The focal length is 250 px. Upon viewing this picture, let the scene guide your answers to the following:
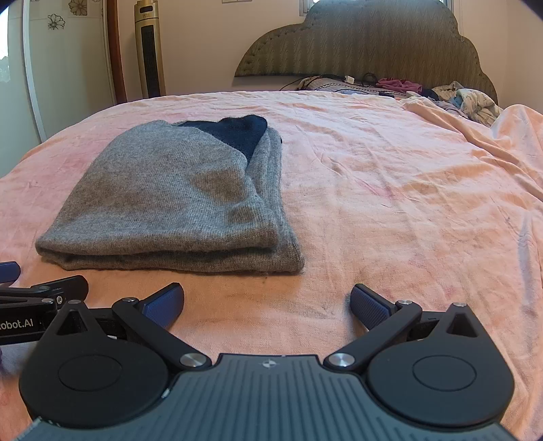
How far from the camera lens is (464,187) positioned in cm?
23.4

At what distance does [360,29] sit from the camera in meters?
1.07

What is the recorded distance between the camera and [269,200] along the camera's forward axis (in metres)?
0.18

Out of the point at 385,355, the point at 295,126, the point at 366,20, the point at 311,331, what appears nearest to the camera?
the point at 385,355

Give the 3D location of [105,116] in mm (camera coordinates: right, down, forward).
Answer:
(-471, -320, 569)

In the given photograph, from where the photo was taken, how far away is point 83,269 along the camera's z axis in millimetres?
155

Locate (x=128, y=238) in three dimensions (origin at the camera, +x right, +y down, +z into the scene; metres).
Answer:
(-0.091, 0.008, 0.147)

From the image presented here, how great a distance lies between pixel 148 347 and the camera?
63mm

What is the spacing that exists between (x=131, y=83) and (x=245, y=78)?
0.73 metres

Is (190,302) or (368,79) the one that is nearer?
(190,302)

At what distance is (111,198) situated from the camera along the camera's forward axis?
0.18 meters

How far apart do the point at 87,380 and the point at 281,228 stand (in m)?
0.13

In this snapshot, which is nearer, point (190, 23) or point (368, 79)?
point (190, 23)

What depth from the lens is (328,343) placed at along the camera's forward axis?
4.66 inches

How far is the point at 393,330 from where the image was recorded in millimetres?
70

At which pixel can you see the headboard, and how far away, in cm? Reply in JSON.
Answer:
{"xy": [367, 41], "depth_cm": 111.9}

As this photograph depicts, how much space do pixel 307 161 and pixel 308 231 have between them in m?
0.13

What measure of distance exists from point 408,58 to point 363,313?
5.772 feet
